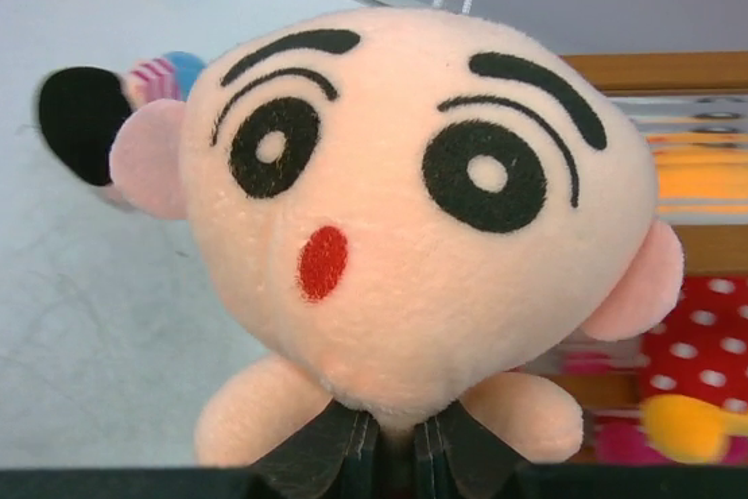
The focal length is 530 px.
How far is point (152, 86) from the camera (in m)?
0.497
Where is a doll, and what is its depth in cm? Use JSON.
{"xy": [415, 201], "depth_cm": 9.3}
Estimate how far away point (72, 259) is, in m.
0.532
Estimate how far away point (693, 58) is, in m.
0.234
